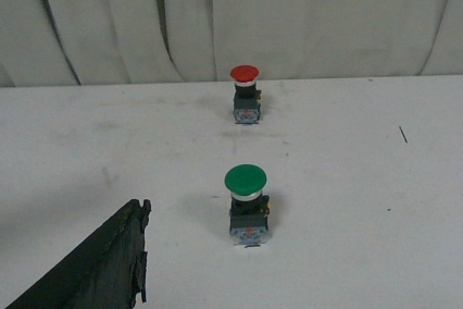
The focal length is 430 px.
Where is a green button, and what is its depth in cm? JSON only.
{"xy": [246, 180], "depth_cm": 38.9}
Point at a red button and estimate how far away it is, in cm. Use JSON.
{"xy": [243, 74], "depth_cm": 57.5}
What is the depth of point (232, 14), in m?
0.635
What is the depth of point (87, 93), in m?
0.701
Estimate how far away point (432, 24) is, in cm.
65.0
